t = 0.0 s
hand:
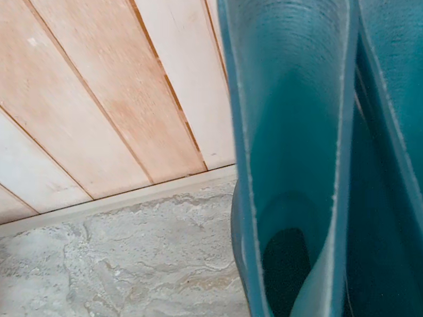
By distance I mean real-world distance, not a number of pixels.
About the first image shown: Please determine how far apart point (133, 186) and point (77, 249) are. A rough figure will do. Approximately 0.09 m.
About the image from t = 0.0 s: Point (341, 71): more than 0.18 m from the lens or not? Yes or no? No
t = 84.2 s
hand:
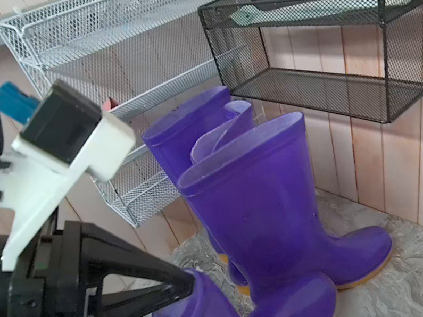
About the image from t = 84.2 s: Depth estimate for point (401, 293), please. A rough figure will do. 0.48 m or so.
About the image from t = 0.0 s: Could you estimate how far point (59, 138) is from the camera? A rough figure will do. Close to 0.40 m.
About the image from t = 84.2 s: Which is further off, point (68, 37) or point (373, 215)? Point (373, 215) is deeper.
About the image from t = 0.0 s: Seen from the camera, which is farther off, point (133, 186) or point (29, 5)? Farther: point (133, 186)
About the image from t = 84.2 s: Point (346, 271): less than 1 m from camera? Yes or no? Yes
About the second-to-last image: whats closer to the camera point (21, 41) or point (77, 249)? Pretty sure it's point (21, 41).
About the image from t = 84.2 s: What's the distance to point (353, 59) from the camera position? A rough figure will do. Maybe 0.59 m.
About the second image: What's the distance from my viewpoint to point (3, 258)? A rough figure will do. Estimated at 0.22 m.
